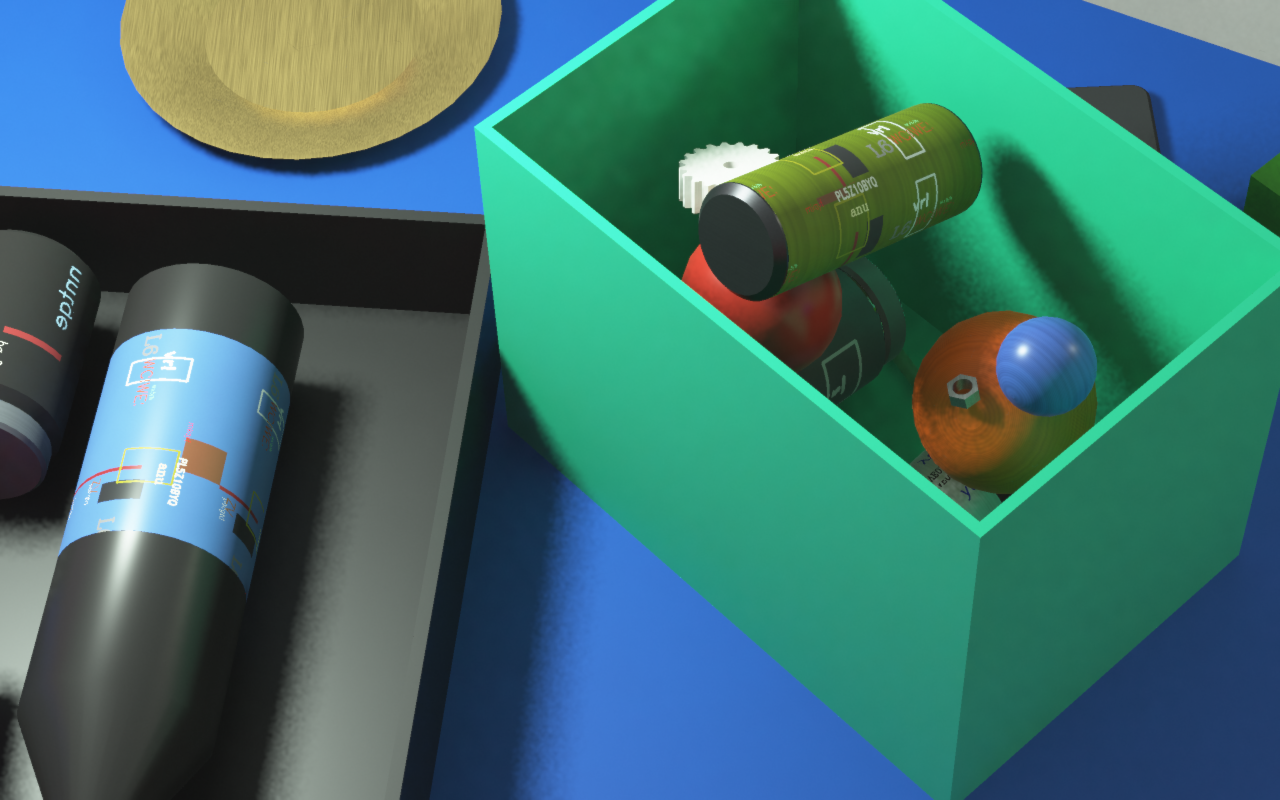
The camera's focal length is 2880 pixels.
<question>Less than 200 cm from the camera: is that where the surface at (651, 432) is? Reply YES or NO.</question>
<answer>YES</answer>
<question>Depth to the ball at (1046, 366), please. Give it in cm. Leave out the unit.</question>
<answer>121</answer>
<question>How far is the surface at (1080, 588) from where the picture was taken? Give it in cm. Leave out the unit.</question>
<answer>124</answer>
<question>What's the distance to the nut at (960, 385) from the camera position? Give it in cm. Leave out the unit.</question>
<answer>126</answer>
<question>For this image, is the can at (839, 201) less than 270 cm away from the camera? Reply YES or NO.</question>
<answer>YES</answer>
